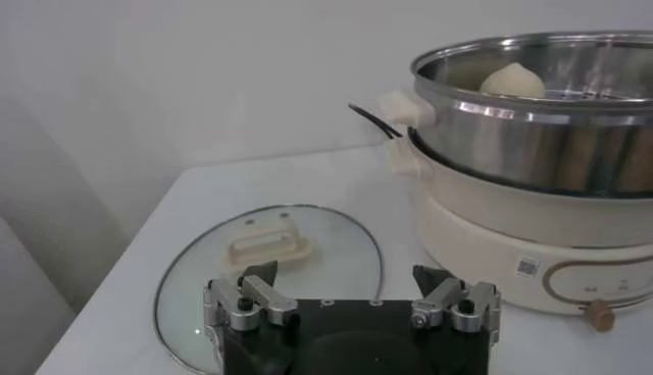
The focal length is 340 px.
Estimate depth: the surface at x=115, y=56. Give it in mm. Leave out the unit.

591

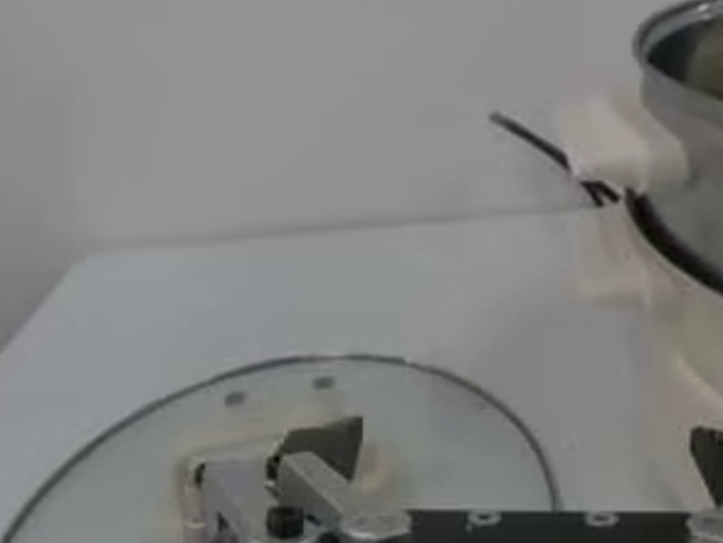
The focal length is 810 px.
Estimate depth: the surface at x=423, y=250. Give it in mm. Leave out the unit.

648

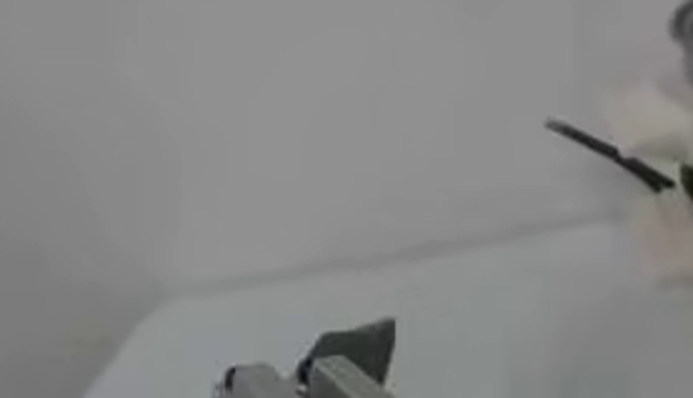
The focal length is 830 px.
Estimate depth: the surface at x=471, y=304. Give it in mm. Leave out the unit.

596

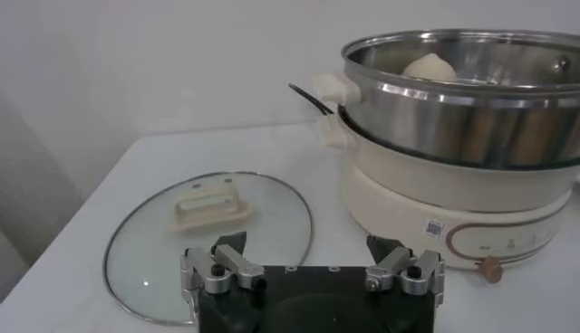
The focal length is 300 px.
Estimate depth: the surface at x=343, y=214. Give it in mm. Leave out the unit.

434

